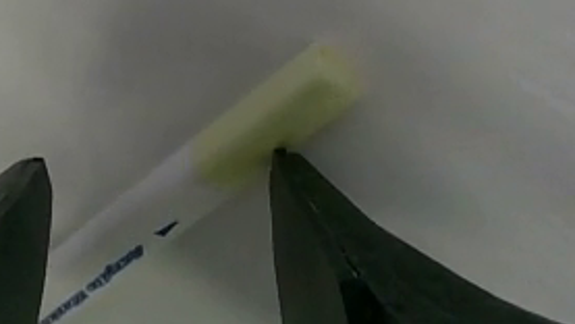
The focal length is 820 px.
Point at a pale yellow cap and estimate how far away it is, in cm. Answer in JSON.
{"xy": [312, 92], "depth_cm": 14.4}
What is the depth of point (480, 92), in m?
0.136
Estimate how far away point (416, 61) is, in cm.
14.0
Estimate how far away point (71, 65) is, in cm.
16.6
